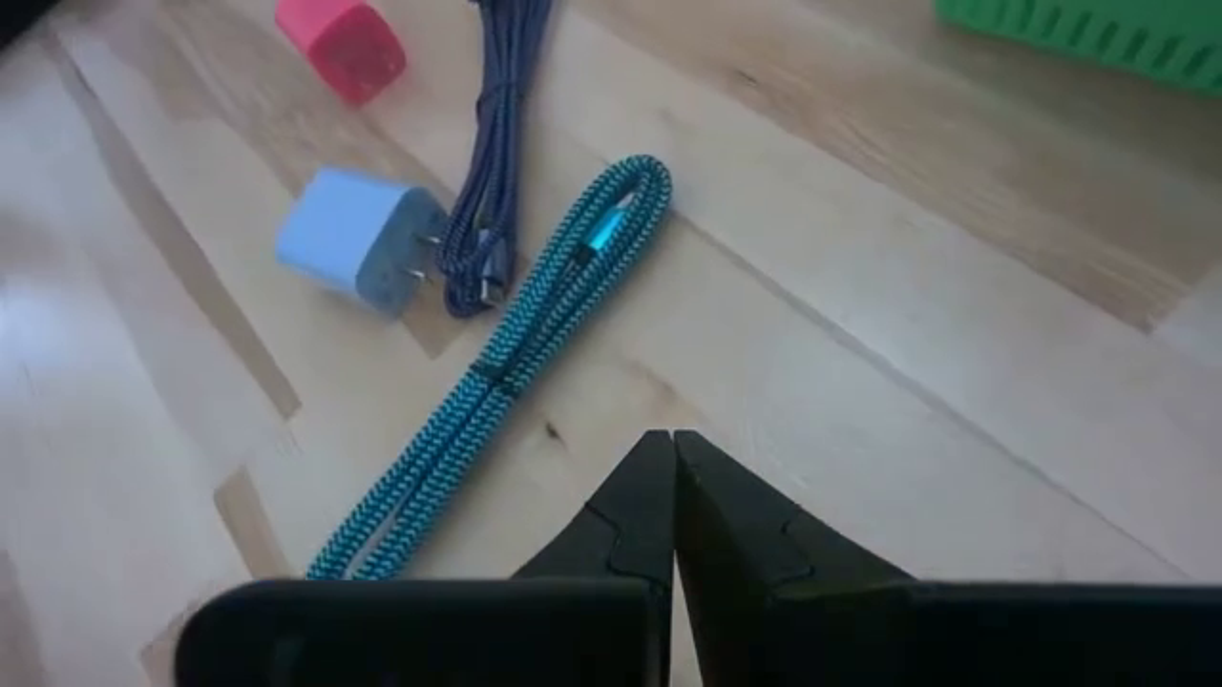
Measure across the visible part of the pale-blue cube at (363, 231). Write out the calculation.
Actual size ≈ 3.9 cm
Edges: (335, 288), (390, 181)
Size in the image = sqrt((390 - 335)^2 + (288 - 181)^2) = 120 px
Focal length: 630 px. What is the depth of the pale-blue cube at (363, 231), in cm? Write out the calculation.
Depth = focal length * actual size / size in the image = 630 * 3.9 / 120 = 20.5 cm
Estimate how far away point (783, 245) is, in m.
0.183
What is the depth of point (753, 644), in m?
0.064
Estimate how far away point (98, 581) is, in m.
0.203
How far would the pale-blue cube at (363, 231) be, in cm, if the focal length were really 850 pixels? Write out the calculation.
Depth = focal length * actual size / size in the image = 850 * 3.9 / 120 = 27.6 cm
